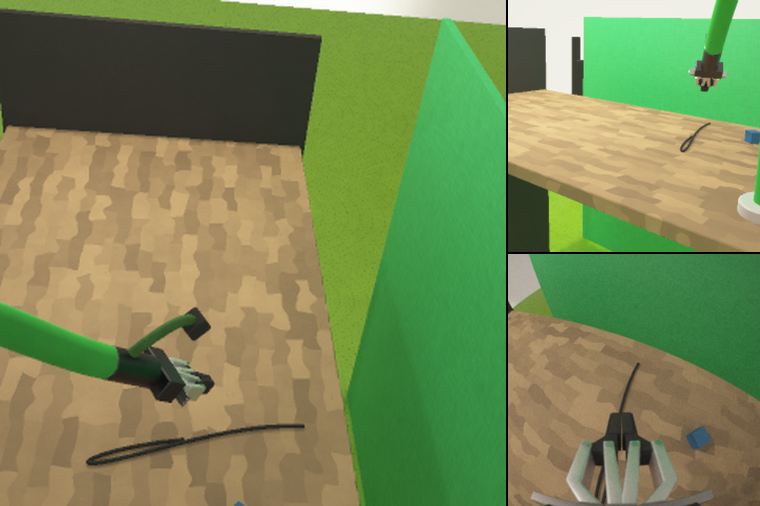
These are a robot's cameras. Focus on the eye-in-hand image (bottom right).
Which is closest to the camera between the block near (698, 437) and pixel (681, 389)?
The block near (698, 437).
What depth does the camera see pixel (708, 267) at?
About 284 mm.
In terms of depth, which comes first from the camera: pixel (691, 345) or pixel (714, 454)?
Pixel (714, 454).
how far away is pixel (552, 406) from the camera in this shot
About 251 mm.
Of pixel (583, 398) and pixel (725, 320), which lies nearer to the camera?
Pixel (583, 398).
